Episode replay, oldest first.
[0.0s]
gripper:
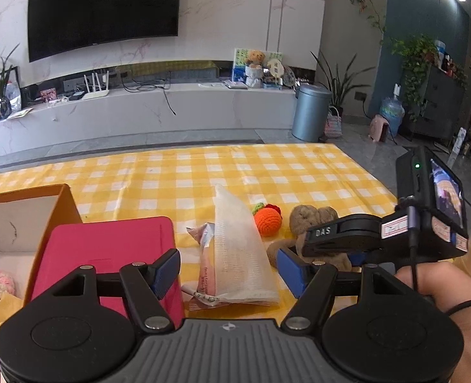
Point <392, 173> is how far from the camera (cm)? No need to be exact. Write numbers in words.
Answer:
One hundred forty-one centimetres.
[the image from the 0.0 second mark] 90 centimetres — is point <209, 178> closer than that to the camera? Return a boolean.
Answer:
True
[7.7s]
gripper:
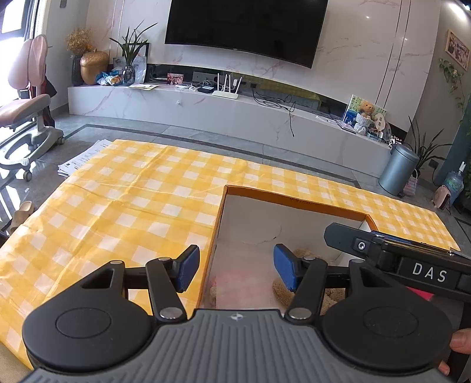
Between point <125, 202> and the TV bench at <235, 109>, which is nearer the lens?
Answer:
Point <125, 202>.
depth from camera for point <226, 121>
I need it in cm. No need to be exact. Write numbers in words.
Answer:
One hundred fifty-five centimetres.
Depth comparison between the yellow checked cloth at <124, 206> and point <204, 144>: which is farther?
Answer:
Point <204, 144>.
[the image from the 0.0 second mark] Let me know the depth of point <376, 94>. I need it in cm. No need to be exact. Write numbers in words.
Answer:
Two hundred two centimetres.
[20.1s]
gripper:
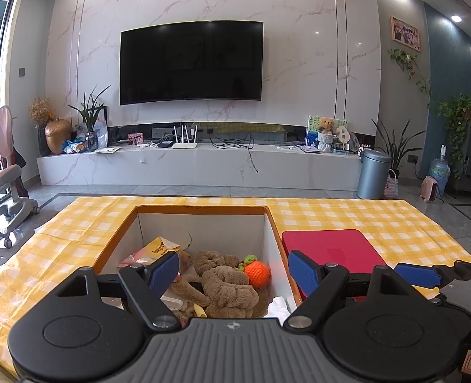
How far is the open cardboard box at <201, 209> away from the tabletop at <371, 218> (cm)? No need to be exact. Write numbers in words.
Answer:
Forty-six centimetres.
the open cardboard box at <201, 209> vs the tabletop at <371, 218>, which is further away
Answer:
The tabletop.
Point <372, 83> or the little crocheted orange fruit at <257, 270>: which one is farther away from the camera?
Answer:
Point <372, 83>.
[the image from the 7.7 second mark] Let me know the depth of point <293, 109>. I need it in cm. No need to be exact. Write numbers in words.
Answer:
One hundred fifty-five centimetres.
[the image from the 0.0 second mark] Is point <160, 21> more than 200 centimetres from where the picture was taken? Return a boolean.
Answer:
False
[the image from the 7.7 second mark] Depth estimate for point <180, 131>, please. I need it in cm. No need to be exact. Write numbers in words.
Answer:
One hundred fifty-seven centimetres.
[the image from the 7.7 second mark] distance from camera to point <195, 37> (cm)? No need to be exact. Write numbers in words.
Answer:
One hundred thirty-one centimetres.
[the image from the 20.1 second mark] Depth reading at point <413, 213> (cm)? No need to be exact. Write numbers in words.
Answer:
Fifty-seven centimetres.
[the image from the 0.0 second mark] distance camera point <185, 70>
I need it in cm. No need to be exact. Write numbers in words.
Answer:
One hundred fifty-seven centimetres.
